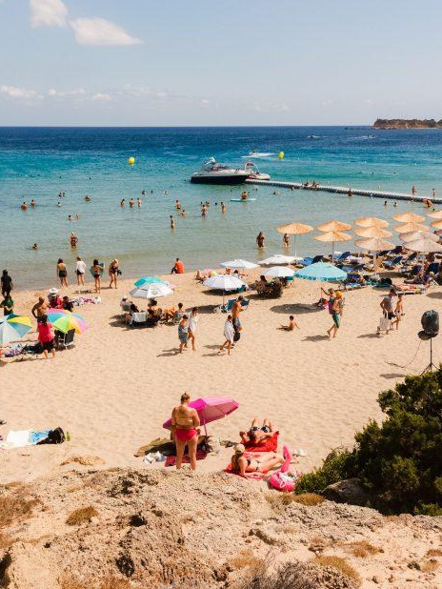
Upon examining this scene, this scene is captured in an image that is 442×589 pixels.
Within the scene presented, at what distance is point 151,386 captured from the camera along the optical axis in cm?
1354

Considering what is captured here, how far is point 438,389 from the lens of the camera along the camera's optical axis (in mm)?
8155

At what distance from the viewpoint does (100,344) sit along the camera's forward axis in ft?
55.3

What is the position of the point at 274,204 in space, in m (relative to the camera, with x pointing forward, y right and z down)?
(45.48, 4.07, -6.64)

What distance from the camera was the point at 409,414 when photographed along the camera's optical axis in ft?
25.5

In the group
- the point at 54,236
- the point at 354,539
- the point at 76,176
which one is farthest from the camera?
the point at 76,176

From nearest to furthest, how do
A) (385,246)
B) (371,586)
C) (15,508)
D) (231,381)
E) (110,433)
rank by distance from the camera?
(371,586), (15,508), (110,433), (231,381), (385,246)

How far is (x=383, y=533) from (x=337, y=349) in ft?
30.2

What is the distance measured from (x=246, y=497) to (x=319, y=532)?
1.23 meters

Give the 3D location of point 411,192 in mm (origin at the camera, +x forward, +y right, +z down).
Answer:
(46725, 14924, -7987)

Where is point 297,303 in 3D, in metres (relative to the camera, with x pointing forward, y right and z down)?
(20.31, 2.60, 0.31)

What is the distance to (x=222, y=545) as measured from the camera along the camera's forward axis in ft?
20.5

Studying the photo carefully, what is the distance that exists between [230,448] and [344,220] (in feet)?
95.4

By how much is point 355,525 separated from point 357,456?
197 centimetres

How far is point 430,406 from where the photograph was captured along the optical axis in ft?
26.4

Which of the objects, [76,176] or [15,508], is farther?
[76,176]

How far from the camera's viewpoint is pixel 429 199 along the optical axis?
42.3 m

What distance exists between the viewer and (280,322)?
1826 cm

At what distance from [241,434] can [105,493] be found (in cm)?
322

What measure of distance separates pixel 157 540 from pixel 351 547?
1982 mm

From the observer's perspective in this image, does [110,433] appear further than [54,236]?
No

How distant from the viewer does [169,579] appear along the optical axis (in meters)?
5.64

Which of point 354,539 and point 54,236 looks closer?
point 354,539
